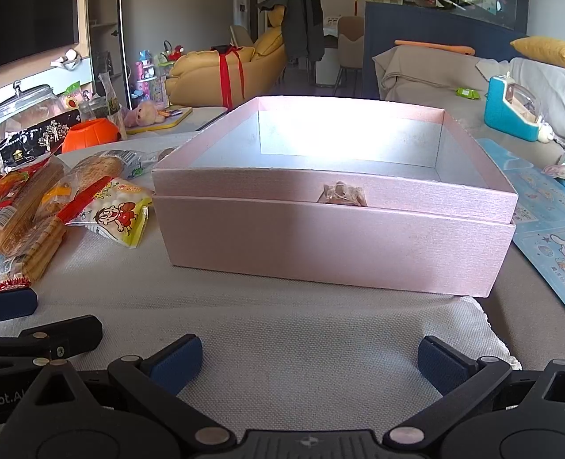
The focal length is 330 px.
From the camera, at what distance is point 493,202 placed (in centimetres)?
13.4

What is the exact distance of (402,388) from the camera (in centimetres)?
12.3

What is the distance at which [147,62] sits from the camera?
2902mm

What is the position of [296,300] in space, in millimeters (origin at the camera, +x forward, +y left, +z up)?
(173, -7, -38)

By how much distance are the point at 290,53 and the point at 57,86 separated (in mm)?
1588

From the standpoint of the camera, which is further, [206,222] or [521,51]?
[521,51]

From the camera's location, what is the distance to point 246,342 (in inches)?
5.97

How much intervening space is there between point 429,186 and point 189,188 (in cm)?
12.1

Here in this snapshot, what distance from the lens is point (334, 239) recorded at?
0.17 metres

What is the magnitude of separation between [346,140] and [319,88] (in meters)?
3.61

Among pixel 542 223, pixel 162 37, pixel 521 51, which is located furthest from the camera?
pixel 162 37

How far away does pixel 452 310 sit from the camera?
156 mm

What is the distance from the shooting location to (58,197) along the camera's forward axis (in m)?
0.23

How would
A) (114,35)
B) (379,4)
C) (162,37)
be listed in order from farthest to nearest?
(162,37) > (114,35) > (379,4)

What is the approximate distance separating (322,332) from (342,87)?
3.70 m

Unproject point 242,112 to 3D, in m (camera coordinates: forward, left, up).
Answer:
(0.289, 0.037, 0.108)

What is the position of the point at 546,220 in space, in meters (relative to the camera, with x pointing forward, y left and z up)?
(0.370, -0.385, 0.024)

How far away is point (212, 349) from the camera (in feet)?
0.49

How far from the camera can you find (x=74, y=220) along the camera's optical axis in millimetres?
223

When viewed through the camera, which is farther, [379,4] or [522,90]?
[379,4]

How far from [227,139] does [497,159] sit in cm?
58.0

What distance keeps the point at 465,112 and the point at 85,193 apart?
1.08 metres

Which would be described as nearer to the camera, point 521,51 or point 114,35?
point 521,51
